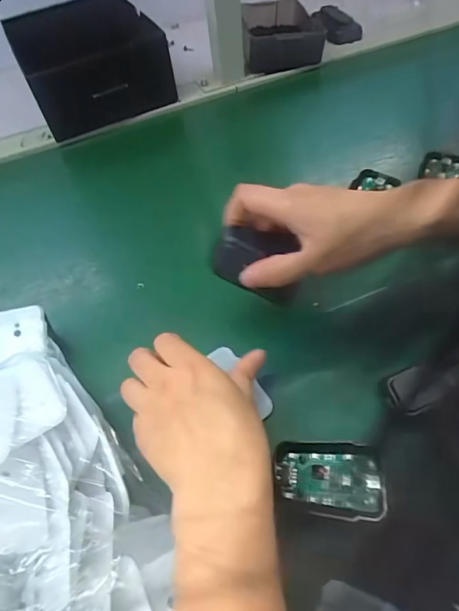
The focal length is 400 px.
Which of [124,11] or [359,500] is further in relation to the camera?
[124,11]

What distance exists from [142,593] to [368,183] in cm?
38.9

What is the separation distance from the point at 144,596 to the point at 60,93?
0.530 meters

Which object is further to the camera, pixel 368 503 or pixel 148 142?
pixel 148 142

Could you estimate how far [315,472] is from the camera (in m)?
0.264

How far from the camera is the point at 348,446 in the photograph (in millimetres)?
264

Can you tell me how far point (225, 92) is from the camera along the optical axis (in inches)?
23.00

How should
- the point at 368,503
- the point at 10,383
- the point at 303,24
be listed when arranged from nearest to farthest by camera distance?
the point at 368,503 < the point at 10,383 < the point at 303,24

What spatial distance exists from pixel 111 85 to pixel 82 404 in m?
0.429

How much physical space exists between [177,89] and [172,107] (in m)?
0.038

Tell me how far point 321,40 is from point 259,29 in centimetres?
13.3

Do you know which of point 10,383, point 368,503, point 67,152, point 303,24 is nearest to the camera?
point 368,503

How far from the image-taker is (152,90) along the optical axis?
545 millimetres

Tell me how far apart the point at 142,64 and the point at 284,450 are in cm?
49.8

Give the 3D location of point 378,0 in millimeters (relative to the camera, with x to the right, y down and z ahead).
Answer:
(285, -585, 767)

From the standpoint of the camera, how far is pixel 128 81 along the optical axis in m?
0.520

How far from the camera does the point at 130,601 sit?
218mm

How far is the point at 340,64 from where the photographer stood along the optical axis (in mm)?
594

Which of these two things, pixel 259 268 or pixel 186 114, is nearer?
pixel 259 268

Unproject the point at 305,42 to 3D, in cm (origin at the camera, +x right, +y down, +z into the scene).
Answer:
(11.1, -38.5, 58.3)

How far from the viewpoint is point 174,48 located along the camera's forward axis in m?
0.687

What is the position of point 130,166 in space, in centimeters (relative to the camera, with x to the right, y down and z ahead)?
(-15.2, -21.4, 61.3)

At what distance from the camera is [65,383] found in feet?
0.947
